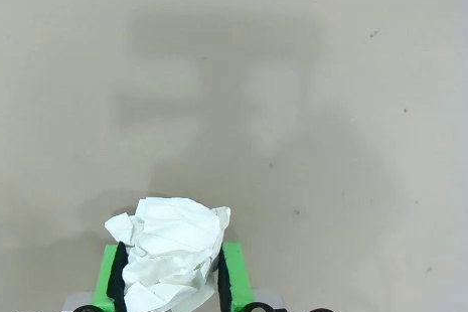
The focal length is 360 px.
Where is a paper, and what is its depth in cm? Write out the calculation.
Location: (172, 238)
Edge pixels: (156, 311), (170, 198)
Apparent size = √((170 - 156)² + (311 - 198)²) = 114 px
Physical size ≈ 4.3 cm
Depth = focal length × physical size / apparent size = 360 × 4.3 / 114 = 13.6 cm
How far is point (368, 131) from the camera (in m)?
0.146
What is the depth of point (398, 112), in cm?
14.3
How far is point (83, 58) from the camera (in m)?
0.146
